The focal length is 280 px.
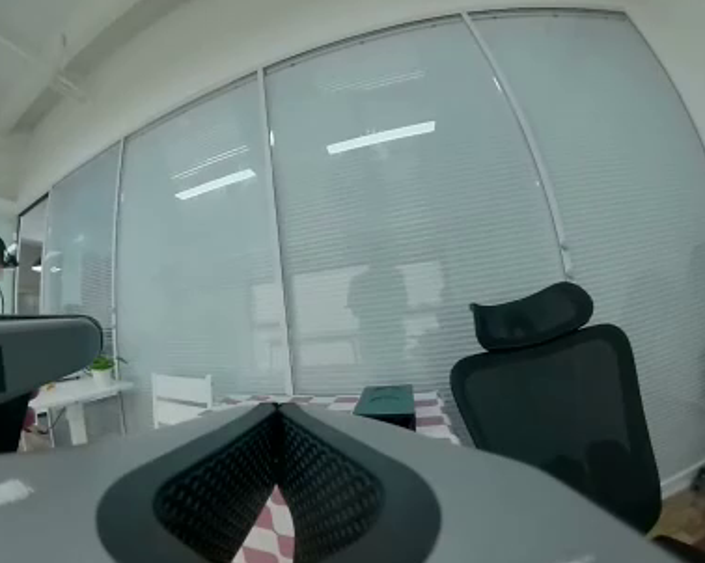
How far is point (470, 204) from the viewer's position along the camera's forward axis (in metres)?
1.001

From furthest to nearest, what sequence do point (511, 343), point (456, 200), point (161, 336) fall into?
point (161, 336), point (456, 200), point (511, 343)

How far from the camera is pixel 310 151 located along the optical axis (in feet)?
3.610

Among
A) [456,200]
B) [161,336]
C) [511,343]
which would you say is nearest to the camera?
[511,343]

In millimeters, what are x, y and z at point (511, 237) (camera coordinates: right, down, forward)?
(572, -149, 975)

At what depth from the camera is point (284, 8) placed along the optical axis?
3.859ft

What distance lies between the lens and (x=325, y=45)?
3.685 feet

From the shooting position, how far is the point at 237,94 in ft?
3.874

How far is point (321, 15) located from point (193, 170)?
1.083m

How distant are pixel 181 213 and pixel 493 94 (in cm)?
149.2

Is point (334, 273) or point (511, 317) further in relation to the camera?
point (334, 273)

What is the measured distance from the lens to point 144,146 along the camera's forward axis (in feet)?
4.121

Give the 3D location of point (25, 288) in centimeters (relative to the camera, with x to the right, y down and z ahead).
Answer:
(-301.3, 10.1, 153.3)

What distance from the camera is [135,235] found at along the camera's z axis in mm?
1212

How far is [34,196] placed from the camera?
1.449m

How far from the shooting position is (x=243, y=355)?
1.079 m

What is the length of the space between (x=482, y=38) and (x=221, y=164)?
53.45 inches

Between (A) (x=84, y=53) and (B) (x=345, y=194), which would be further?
(A) (x=84, y=53)

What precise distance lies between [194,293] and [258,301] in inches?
12.99

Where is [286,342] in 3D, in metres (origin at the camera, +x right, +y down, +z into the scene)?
(-0.248, 0.236, 1.047)

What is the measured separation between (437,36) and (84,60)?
2788mm

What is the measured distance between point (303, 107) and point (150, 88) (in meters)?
1.182

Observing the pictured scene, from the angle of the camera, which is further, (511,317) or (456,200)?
(456,200)
